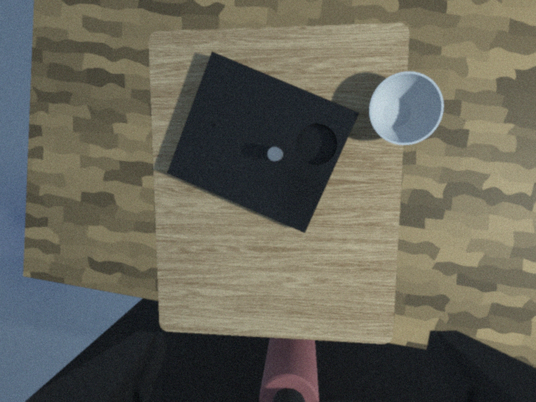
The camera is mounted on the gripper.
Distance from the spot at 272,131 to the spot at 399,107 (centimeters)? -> approx. 17.4 centimeters
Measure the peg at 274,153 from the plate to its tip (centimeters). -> approx. 3.5 centimeters
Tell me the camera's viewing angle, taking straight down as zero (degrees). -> approx. 9°
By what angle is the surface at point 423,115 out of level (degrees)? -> approx. 55°
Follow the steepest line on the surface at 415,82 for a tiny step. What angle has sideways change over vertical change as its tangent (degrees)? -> approx. 24°
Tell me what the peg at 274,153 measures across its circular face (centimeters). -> approx. 1.7 centimeters
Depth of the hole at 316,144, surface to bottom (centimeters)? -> approx. 1.9 centimeters
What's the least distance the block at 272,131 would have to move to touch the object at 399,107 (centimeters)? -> approx. 1.3 centimeters
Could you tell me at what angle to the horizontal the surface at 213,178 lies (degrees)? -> approx. 0°
